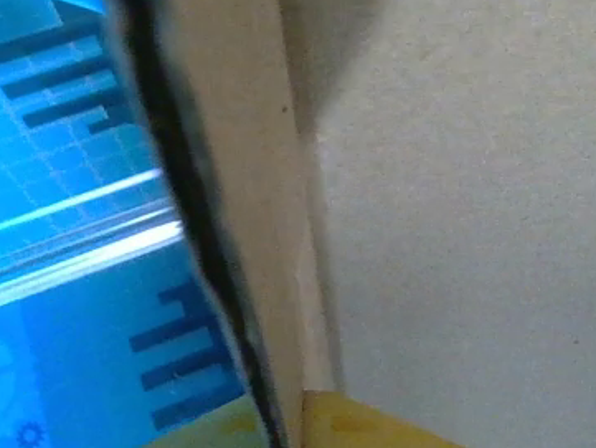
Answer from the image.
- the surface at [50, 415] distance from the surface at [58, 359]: 2 inches
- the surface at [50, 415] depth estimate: 27 inches
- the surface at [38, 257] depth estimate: 29 inches
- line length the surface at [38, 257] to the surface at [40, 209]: 3 inches
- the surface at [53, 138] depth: 23 inches
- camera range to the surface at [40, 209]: 26 inches
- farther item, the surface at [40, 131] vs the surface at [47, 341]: The surface at [47, 341]
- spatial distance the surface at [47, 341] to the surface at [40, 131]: 11 inches
